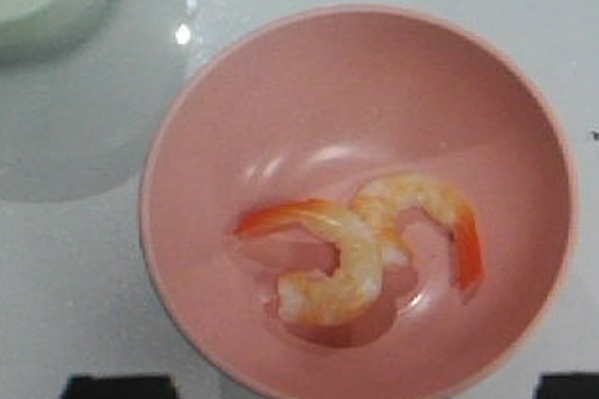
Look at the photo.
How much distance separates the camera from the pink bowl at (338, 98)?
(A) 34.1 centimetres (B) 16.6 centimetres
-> (A)
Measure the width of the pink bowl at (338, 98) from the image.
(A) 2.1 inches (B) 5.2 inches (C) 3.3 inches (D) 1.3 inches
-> (B)
